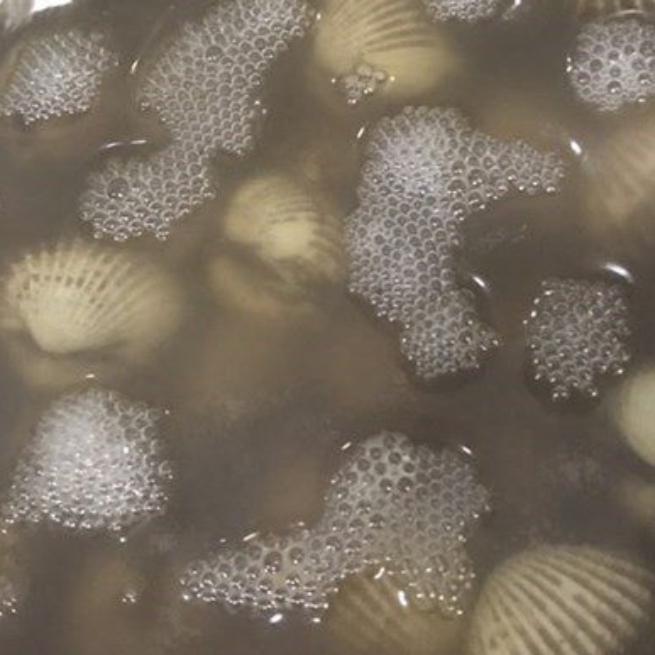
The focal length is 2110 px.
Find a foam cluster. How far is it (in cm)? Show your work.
Pixel: (359, 537)
Opposite edges: (190, 598), (484, 493)
Size in the image = √((484 - 190)² + (598 - 493)²) = 312 px
Physical size ≈ 4.9 cm
Depth = focal length × physical size / size in the image = 2110 × 4.9 / 312 = 33.1 cm
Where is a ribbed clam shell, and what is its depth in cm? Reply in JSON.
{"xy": [566, 630], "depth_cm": 32.0}
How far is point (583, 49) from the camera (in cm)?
35.9
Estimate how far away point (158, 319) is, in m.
0.35
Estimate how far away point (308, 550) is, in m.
0.33
